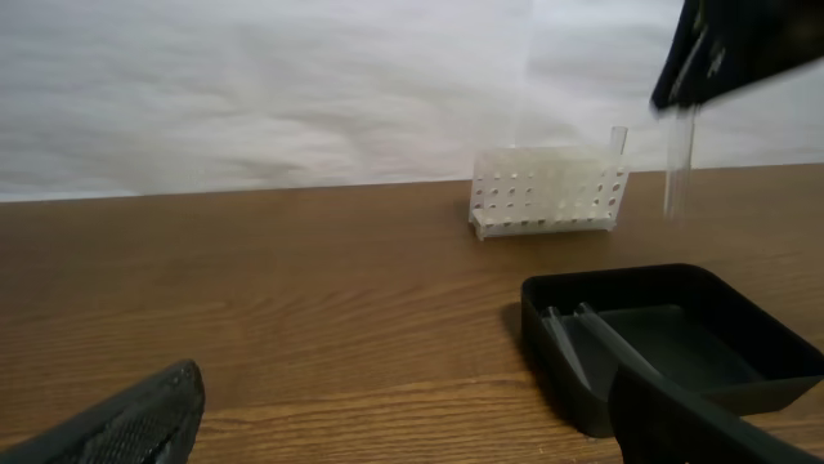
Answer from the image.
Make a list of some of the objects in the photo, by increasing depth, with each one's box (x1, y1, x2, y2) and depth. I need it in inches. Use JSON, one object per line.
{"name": "black plastic tray", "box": [521, 264, 824, 437], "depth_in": 14.5}
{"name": "white test tube rack", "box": [469, 128, 628, 240], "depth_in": 18.6}

